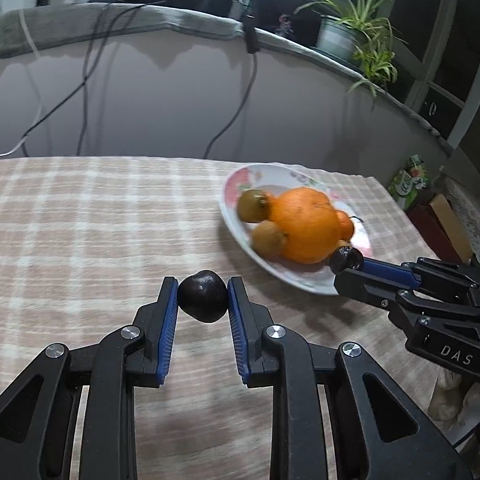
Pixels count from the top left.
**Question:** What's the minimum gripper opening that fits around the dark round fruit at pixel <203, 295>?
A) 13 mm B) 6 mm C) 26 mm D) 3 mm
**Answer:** C

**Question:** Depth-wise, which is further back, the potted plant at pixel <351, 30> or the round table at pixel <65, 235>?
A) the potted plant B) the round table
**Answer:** A

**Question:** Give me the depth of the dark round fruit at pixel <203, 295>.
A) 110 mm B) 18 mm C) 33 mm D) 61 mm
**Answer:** A

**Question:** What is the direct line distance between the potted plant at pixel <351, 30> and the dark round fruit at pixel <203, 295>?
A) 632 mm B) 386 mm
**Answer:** A

